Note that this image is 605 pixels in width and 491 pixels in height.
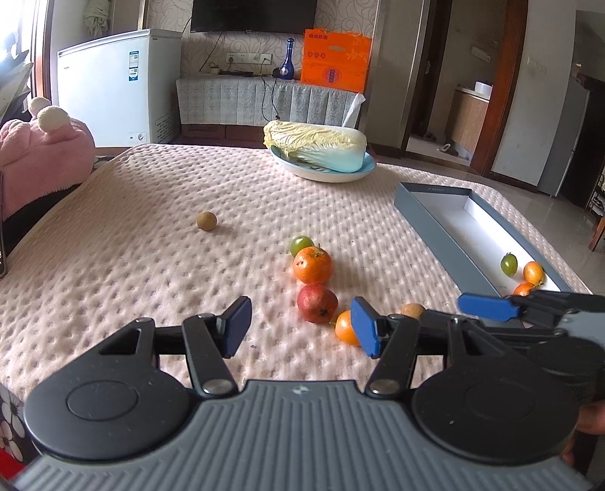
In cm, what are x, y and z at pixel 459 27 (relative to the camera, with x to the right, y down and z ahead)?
(196.0, -259.8, 235.1)

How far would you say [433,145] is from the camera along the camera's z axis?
291.7 centimetres

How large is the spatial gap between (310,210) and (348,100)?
1.48 metres

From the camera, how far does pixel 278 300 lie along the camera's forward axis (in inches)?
10.25

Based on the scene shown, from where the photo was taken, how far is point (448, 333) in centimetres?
8.5

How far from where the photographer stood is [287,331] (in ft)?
0.76

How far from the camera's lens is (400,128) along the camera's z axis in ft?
6.89

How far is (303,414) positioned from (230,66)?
230.3cm

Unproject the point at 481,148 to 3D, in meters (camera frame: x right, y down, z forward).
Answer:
(1.800, -0.885, 2.318)

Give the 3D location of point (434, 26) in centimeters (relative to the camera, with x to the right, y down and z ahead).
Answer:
(160.9, -254.7, 241.6)

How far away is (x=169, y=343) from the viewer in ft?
0.28

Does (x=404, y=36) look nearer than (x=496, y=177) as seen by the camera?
Yes

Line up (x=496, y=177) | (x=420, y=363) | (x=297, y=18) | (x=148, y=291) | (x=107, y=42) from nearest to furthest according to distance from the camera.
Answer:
1. (x=420, y=363)
2. (x=148, y=291)
3. (x=107, y=42)
4. (x=297, y=18)
5. (x=496, y=177)

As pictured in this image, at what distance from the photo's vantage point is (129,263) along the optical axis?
26.7cm

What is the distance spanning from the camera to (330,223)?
0.38m

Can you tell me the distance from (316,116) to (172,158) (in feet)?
4.55

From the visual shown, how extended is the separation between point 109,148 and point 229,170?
36.6 cm

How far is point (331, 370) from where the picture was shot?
205 millimetres

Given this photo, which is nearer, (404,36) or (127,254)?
(127,254)

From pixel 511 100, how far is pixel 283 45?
2.07 m

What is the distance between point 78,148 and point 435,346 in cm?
51.4

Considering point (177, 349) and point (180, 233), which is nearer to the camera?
point (177, 349)

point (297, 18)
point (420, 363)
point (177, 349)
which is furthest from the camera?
point (297, 18)
